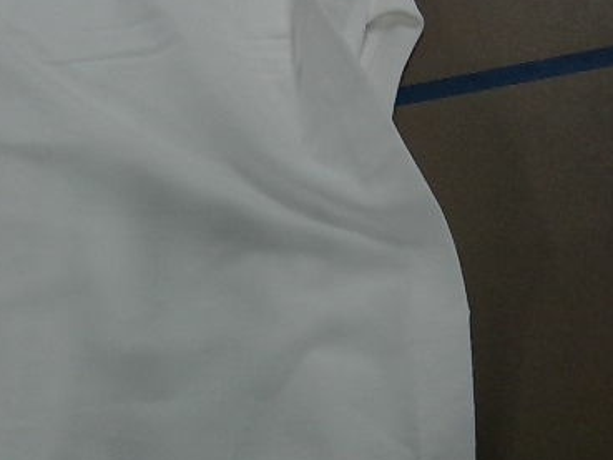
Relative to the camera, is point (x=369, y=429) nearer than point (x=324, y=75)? Yes
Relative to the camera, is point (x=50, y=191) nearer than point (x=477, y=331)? No
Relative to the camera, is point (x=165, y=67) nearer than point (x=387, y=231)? No
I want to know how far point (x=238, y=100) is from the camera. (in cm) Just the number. 37.2
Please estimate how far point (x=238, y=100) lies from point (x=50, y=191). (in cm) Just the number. 10.5
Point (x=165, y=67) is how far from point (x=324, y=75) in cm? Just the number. 8.7
